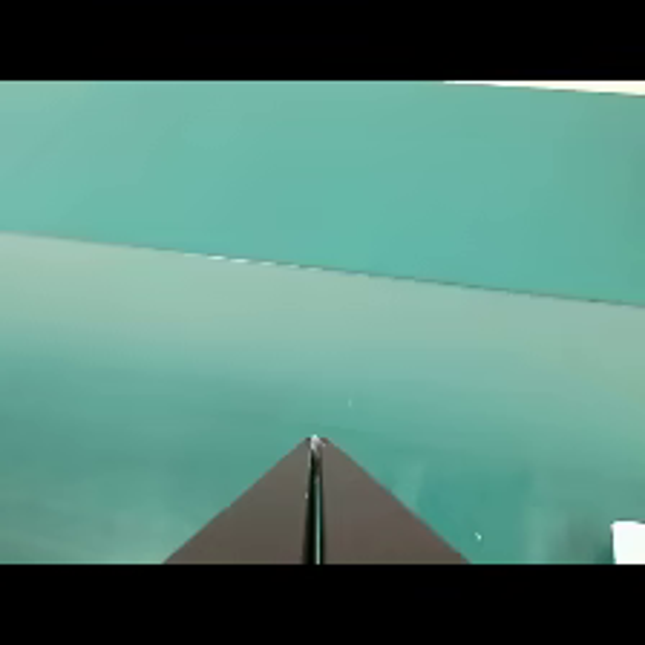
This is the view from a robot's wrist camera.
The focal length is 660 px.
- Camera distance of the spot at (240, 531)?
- 114 millimeters
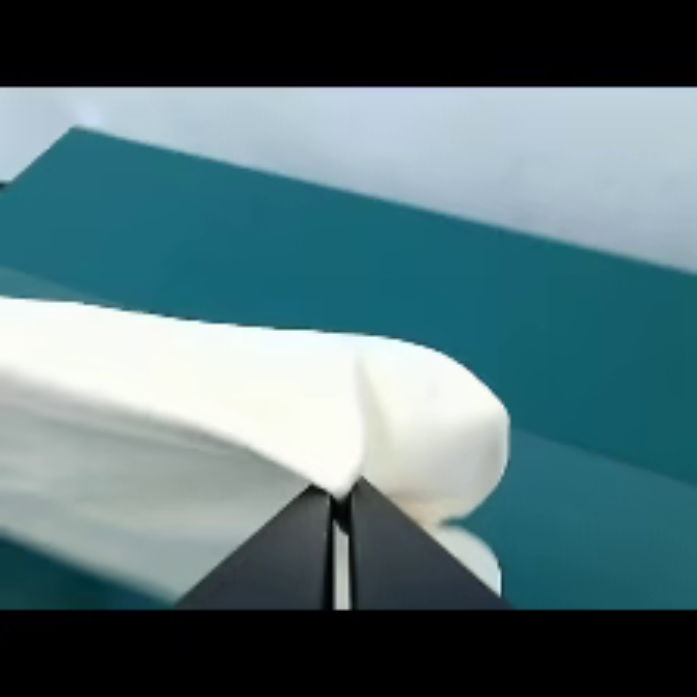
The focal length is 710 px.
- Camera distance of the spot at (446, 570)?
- 117 millimeters
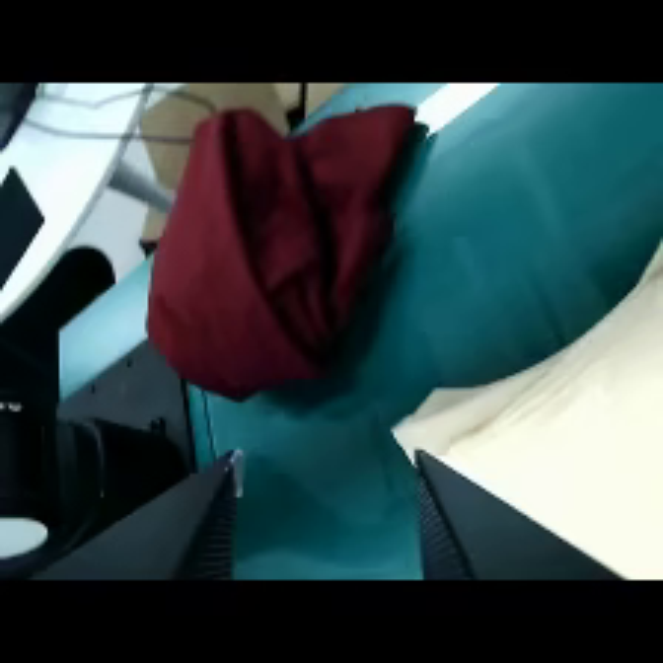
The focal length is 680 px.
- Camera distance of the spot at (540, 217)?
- 360 millimeters
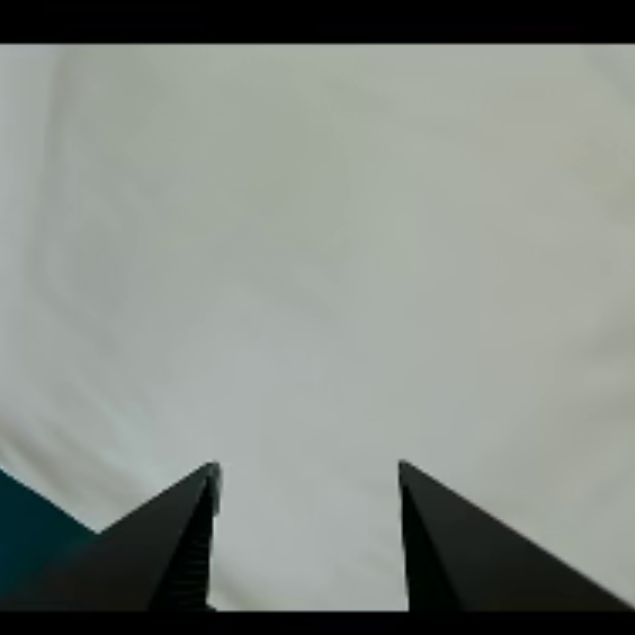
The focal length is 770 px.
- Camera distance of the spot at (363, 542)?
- 367 millimeters
